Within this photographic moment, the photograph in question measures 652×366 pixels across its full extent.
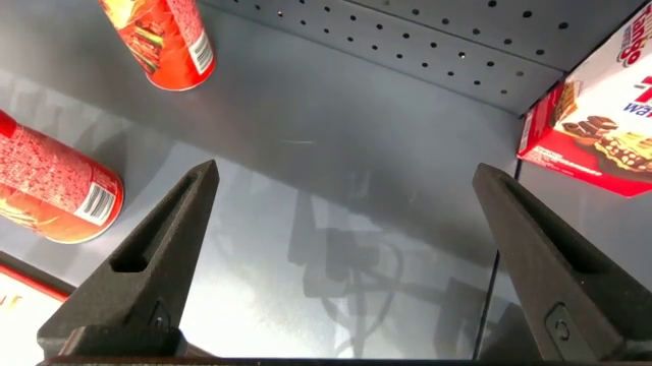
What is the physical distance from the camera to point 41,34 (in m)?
0.356

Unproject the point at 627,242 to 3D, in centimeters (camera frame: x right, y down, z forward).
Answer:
(24.7, 5.0, 26.9)

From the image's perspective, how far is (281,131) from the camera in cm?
32.2

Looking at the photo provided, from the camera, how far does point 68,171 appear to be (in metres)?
0.223

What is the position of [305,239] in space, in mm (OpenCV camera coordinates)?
(-16, 49, 282)

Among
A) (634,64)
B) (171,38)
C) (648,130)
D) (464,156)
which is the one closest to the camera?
(634,64)

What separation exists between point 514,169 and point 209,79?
0.306 metres

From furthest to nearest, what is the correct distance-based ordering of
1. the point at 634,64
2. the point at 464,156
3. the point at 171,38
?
the point at 464,156 > the point at 171,38 > the point at 634,64

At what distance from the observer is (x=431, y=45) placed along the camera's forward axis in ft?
0.934

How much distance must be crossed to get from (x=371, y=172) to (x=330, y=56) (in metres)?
0.133

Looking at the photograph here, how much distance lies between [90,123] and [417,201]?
314mm

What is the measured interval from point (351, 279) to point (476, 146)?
0.169 metres

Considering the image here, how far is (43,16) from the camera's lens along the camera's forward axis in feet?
1.201

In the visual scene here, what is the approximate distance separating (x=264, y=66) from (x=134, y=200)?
179 millimetres

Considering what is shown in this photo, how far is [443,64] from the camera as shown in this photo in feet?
0.973

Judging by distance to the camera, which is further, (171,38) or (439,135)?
(439,135)

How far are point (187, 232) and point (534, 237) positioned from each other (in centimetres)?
9.3

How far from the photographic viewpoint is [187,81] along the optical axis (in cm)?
31.4

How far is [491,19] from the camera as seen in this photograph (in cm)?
23.9

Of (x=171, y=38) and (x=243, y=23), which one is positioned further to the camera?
(x=243, y=23)

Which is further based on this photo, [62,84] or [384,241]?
[62,84]

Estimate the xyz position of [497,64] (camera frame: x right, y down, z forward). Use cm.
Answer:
(14.2, -9.7, 27.2)

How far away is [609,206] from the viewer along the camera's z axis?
0.922 ft
